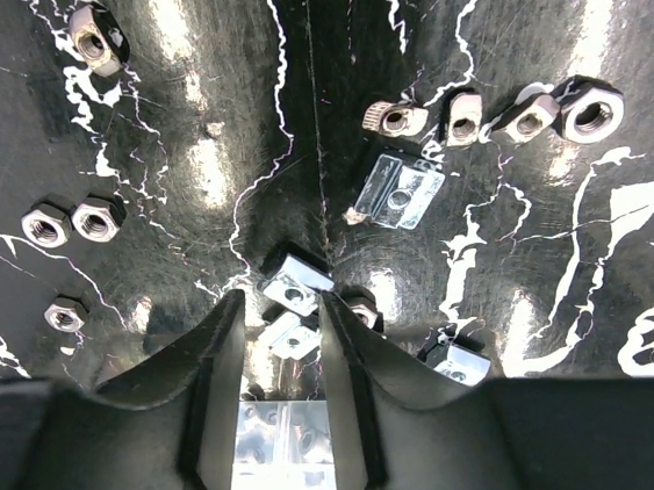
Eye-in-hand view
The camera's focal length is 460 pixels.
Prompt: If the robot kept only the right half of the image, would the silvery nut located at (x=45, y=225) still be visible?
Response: no

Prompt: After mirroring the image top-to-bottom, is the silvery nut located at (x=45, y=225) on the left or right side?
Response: left

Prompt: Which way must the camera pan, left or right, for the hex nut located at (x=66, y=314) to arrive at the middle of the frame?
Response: left

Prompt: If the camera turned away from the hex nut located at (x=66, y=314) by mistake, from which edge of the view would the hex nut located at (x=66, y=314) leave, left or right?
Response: left

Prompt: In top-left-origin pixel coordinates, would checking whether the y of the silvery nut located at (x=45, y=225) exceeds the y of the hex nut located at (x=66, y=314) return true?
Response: no

